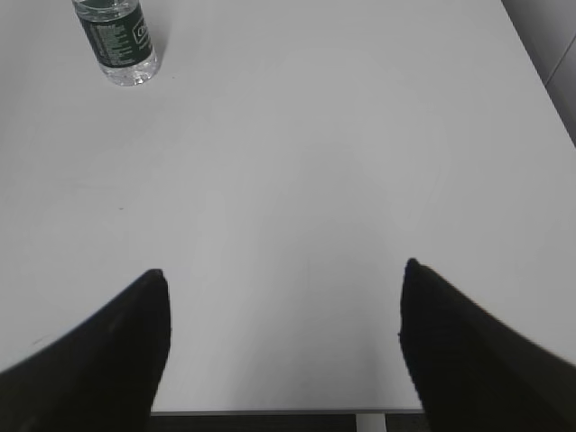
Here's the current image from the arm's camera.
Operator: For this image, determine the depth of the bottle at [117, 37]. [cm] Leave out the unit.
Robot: 42.8
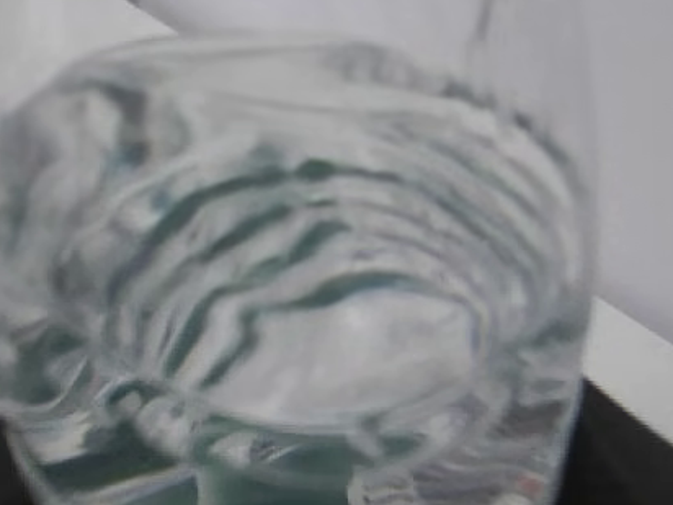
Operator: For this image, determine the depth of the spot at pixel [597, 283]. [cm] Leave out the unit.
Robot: 40.5
